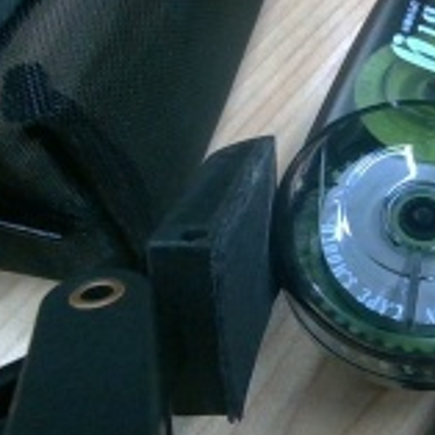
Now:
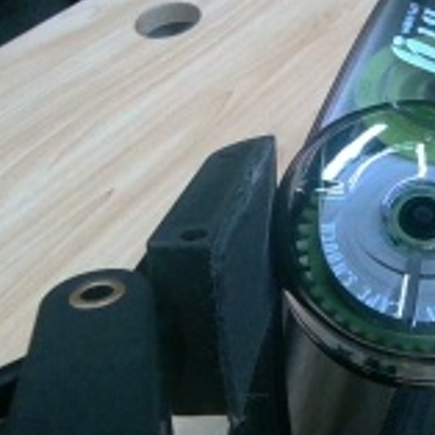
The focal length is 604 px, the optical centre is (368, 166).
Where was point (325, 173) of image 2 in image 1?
moved
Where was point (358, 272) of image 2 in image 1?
moved
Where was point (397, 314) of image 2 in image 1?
moved
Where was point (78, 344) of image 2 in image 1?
on the gripper
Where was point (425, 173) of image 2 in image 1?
moved
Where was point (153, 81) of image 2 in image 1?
out of view
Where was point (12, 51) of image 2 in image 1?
out of view
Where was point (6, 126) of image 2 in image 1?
out of view
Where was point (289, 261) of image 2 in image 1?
on the gripper
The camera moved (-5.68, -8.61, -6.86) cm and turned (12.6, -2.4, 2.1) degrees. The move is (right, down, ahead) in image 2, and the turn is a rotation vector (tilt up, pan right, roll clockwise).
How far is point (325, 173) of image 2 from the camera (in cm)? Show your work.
In image 1: it moved, so can't triangulate
Depth by eye ~ 9.7 cm
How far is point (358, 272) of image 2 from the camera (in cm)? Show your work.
In image 1: it moved, so can't triangulate
Depth by eye ~ 9.1 cm
